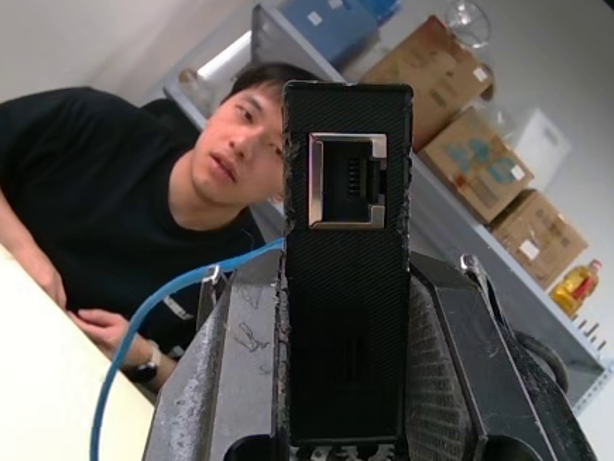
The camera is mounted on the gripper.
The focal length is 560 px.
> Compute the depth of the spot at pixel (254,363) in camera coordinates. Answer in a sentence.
Measured from the camera, the spot at pixel (254,363) is 67 mm away.
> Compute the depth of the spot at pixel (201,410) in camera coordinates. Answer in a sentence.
Measured from the camera, the spot at pixel (201,410) is 63 mm away.
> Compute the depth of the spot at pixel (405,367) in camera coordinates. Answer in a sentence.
Measured from the camera, the spot at pixel (405,367) is 90 mm away.
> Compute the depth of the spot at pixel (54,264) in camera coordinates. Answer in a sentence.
Measured from the camera, the spot at pixel (54,264) is 832 mm away.
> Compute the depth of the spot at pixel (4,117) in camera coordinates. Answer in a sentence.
Measured from the camera, the spot at pixel (4,117) is 813 mm away.
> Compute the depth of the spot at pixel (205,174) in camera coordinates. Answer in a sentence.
Measured from the camera, the spot at pixel (205,174) is 837 mm away.
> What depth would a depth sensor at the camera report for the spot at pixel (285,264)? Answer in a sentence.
The range from the camera to the spot at pixel (285,264) is 89 mm.
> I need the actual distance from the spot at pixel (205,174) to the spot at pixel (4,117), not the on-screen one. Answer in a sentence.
In the real scene, the spot at pixel (205,174) and the spot at pixel (4,117) are separated by 312 mm, point to point.
